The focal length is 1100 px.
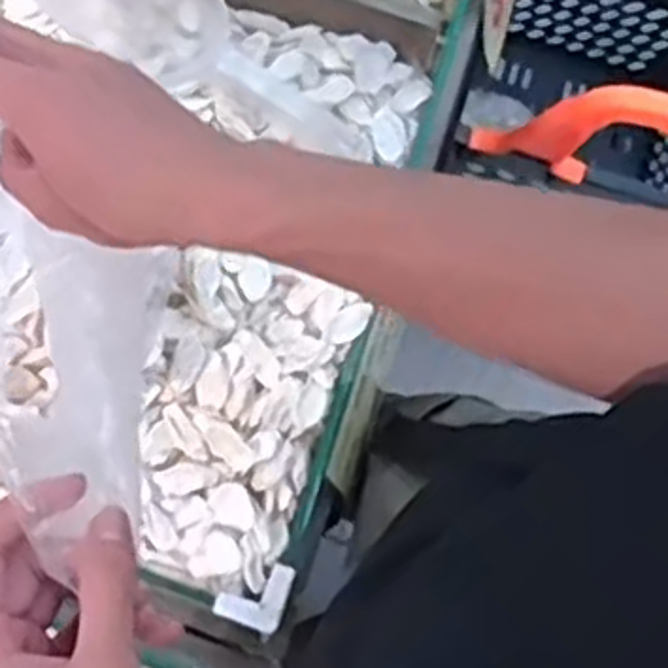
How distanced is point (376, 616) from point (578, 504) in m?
0.141

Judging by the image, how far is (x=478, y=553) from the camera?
500mm

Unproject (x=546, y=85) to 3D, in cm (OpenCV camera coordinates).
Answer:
(33.5, -39.4, 176.0)

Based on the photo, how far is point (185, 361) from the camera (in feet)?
2.317

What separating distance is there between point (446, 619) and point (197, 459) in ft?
0.853

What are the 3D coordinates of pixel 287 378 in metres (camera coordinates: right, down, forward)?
(-0.031, 0.028, 0.724)

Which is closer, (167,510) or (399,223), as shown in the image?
(399,223)

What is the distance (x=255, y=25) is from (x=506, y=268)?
41.7 cm

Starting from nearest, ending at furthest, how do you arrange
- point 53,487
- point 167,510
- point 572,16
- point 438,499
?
point 53,487 → point 438,499 → point 167,510 → point 572,16

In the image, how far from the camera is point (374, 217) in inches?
16.89

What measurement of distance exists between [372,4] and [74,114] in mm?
388

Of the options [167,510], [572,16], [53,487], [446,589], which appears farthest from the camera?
[572,16]

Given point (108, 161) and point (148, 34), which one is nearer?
point (108, 161)

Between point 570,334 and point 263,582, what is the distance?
1.154 feet

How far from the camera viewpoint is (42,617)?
43.3 cm

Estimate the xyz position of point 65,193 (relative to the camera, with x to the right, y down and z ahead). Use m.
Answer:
(-0.112, -0.058, 0.446)

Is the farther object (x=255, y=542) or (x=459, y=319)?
(x=255, y=542)

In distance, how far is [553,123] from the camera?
2.979 feet

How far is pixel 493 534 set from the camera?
1.639 ft

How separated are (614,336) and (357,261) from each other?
3.87 inches

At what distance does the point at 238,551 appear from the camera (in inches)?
27.75

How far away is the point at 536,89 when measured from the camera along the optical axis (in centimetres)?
176.7

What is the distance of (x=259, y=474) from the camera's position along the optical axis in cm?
71.9
